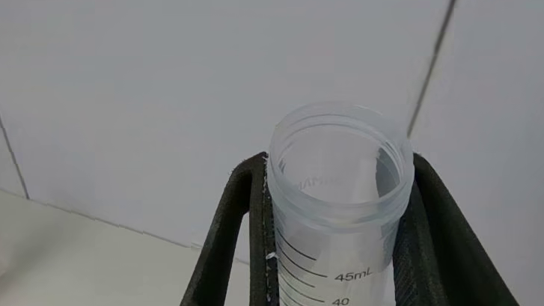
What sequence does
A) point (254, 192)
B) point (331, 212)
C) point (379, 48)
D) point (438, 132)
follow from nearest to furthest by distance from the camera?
point (331, 212) → point (254, 192) → point (379, 48) → point (438, 132)

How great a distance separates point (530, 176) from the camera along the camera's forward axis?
36.7 centimetres

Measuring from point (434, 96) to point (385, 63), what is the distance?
4.3 centimetres

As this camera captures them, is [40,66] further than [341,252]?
Yes

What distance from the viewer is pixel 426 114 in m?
0.36

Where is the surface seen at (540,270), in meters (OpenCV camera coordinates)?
(0.242, 0.105, 0.421)

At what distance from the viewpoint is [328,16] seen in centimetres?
34.3

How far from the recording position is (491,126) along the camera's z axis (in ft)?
1.16

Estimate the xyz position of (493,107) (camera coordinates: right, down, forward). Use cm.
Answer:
(15.8, -3.2, 34.4)

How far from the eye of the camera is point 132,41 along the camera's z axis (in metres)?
0.41

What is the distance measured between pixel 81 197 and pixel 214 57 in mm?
273

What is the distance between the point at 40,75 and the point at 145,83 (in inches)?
4.37

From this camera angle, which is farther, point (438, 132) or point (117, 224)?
point (117, 224)

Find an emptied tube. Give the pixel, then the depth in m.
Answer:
[337,226], 0.140 m

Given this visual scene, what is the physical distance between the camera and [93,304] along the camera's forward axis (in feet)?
1.62

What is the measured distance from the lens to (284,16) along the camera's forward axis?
0.35 meters

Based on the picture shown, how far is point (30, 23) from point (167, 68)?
0.13 metres

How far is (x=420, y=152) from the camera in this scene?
384mm
